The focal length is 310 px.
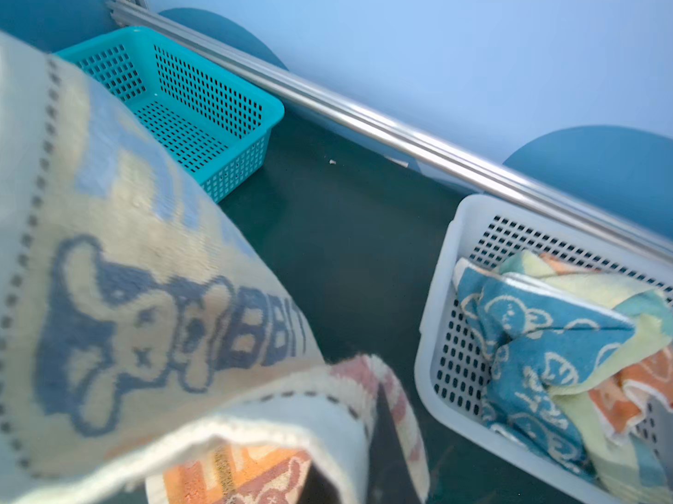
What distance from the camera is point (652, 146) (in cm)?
35.9

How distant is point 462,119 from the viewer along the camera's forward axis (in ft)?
1.499

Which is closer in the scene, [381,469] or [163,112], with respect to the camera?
[381,469]

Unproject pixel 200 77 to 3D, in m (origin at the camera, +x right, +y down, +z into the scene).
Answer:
(-0.226, -0.274, 0.504)

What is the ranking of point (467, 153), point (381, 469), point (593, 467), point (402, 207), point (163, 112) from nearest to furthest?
point (381, 469) → point (593, 467) → point (467, 153) → point (402, 207) → point (163, 112)

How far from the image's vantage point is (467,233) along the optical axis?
408 millimetres

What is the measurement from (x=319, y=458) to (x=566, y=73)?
1.533 ft

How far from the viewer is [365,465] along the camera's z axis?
0.068 meters

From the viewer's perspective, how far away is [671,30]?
28.7 cm

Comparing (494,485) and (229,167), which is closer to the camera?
(494,485)

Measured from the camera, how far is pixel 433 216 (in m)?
0.503

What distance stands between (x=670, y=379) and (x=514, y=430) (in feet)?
0.568

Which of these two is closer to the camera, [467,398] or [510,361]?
[510,361]

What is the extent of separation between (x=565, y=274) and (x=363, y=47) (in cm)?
40.6

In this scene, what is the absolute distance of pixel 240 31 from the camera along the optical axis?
554 mm

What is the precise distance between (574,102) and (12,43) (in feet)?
1.622

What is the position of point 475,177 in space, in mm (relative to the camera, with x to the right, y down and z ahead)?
(211, -107, 459)

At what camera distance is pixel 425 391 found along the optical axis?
10.89 inches

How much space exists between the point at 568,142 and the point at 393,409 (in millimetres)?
469

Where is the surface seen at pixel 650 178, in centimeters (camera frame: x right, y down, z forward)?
(39.8, -8.8, 38.2)

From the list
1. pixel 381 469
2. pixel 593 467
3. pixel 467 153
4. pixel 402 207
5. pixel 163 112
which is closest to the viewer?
pixel 381 469

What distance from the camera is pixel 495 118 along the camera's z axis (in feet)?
1.417

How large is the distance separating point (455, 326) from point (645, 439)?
0.222 m
